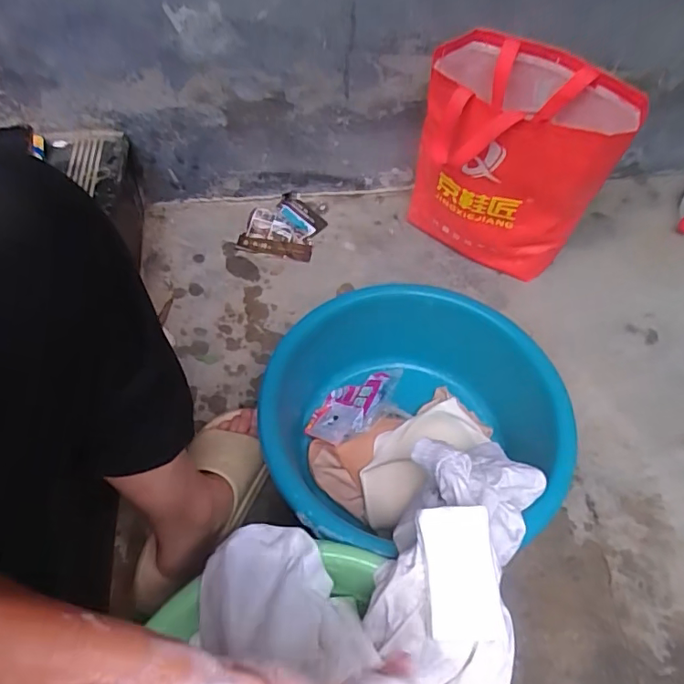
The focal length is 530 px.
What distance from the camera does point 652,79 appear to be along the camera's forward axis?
38.54 inches

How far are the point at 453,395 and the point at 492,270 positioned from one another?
0.281 metres

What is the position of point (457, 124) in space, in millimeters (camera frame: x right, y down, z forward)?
(164, -310, 761)

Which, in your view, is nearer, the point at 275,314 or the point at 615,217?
the point at 275,314

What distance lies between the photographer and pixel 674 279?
954mm

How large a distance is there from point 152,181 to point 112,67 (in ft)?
0.654

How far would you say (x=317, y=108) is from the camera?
2.993 ft

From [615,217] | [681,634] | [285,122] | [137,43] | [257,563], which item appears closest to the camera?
[257,563]

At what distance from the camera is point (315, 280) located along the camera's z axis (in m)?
0.928

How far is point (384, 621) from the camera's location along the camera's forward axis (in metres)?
0.489

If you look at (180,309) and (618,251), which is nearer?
(180,309)

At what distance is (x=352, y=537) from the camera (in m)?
0.543

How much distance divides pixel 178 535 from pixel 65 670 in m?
0.263

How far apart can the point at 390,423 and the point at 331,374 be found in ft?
0.372

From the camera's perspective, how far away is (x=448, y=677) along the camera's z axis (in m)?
0.478

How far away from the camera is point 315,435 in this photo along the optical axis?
711mm

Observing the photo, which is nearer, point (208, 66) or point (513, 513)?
point (513, 513)

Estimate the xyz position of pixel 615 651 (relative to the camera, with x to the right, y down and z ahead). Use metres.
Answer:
(0.318, 0.361, 0.616)

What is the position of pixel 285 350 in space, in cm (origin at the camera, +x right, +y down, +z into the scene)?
(-7.4, 1.1, 68.4)

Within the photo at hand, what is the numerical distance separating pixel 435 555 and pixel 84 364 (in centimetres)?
36.3

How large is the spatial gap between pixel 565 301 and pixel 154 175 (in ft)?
2.507

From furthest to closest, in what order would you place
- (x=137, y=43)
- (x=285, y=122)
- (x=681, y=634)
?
1. (x=285, y=122)
2. (x=137, y=43)
3. (x=681, y=634)

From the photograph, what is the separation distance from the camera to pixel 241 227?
1.000 meters
